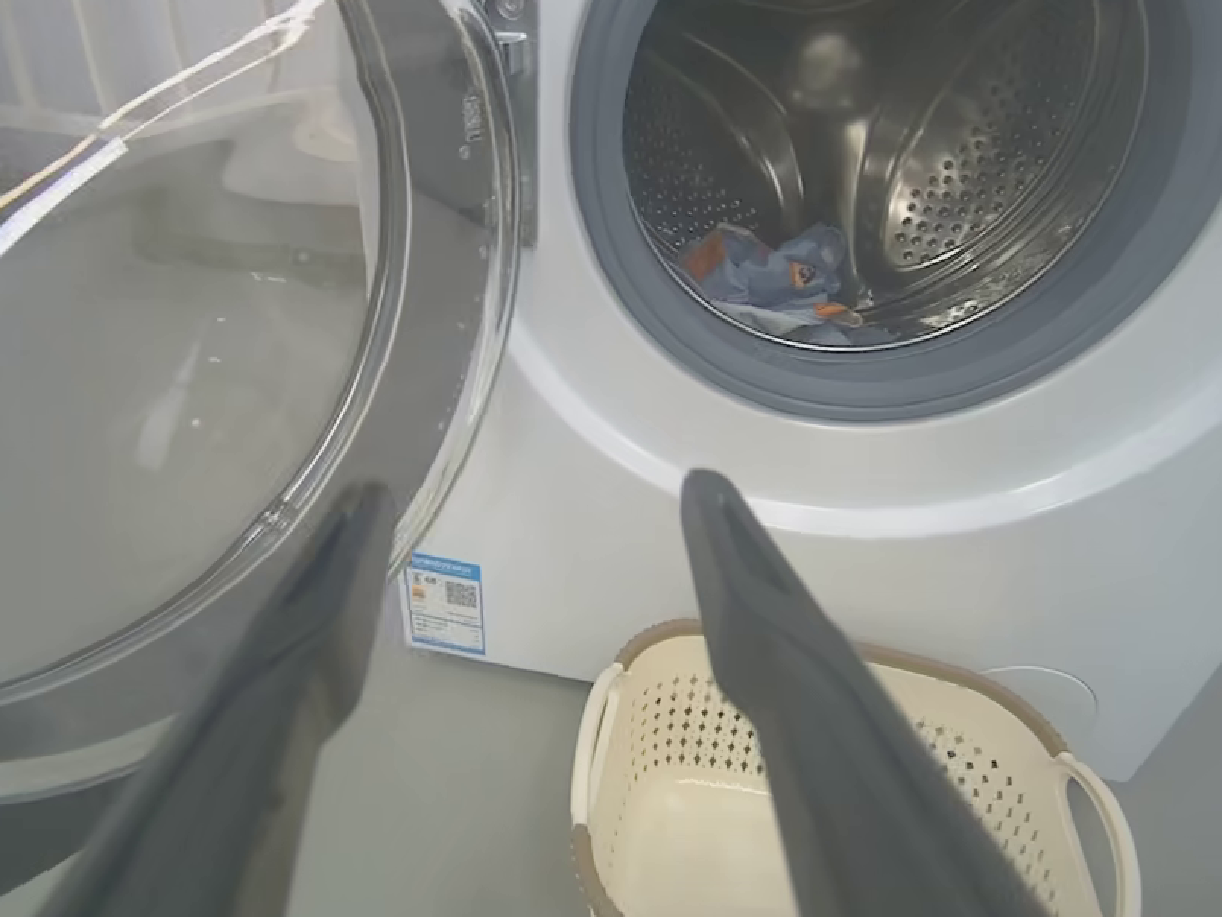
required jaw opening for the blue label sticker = 0.066 meters
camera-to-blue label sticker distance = 0.612 meters
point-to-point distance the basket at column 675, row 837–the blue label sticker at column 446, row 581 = 0.263 meters
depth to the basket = 0.556 meters
